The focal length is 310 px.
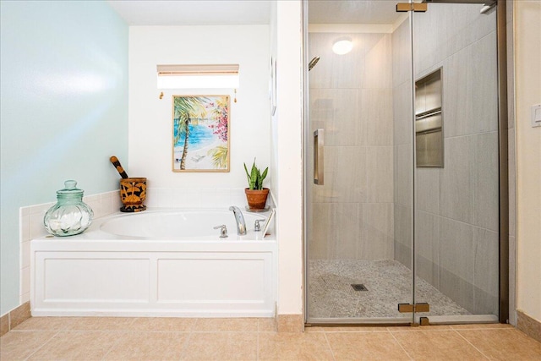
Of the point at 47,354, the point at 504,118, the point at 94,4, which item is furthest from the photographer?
the point at 94,4

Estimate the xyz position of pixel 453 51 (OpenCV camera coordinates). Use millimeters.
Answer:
(1062, -746, 1799)

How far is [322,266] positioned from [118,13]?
2.99 meters

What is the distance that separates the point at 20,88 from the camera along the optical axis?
1862 mm

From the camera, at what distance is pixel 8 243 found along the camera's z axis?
5.85ft

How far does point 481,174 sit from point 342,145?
0.83 metres

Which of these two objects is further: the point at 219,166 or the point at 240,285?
the point at 219,166

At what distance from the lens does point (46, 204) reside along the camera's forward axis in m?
2.06

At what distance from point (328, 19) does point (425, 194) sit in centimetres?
112

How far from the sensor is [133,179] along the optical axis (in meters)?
2.99

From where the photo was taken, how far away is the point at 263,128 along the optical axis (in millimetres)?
3277

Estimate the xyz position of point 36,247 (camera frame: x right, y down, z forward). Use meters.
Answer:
(-1.45, 0.41, 1.92)

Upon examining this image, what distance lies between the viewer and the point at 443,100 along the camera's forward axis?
1794mm

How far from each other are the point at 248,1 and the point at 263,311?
2547 mm

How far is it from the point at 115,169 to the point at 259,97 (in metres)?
1.62

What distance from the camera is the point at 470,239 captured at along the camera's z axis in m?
1.81

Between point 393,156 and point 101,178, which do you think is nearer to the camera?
point 393,156

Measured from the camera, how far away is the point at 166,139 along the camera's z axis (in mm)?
3266

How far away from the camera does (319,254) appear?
1759 mm

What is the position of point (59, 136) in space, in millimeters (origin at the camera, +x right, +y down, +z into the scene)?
(-1501, -313, 2205)

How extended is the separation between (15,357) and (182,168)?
205cm

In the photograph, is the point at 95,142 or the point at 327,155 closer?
the point at 327,155

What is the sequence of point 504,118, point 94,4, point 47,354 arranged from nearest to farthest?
point 47,354 → point 504,118 → point 94,4
